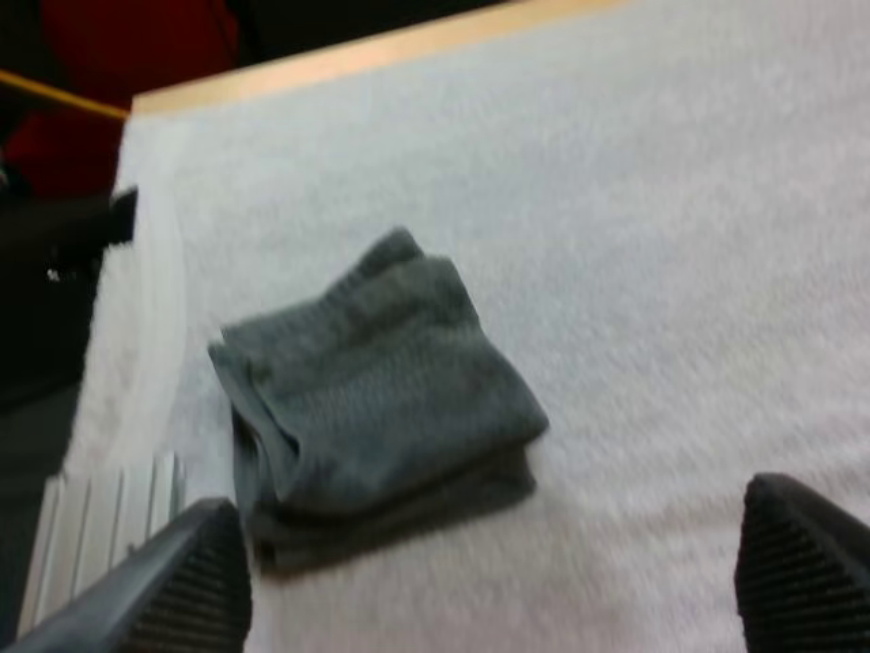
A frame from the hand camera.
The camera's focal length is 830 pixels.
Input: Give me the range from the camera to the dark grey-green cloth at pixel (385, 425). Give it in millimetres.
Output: 416 mm.
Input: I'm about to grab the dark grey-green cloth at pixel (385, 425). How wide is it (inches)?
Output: 5.9 in.
